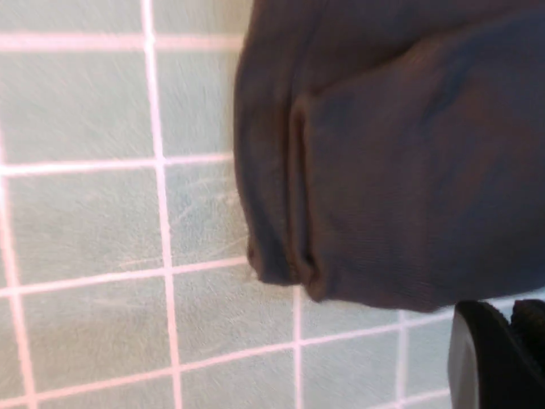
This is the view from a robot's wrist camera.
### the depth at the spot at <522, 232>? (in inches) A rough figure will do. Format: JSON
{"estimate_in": 9}

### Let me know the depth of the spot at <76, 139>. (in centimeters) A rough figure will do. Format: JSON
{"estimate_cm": 17}

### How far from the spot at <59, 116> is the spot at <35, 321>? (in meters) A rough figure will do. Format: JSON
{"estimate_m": 0.07}

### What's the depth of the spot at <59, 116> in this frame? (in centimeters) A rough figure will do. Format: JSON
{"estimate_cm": 17}

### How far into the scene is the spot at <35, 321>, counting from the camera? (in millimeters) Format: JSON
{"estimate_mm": 176}

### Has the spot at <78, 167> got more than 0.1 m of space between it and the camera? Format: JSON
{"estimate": true}

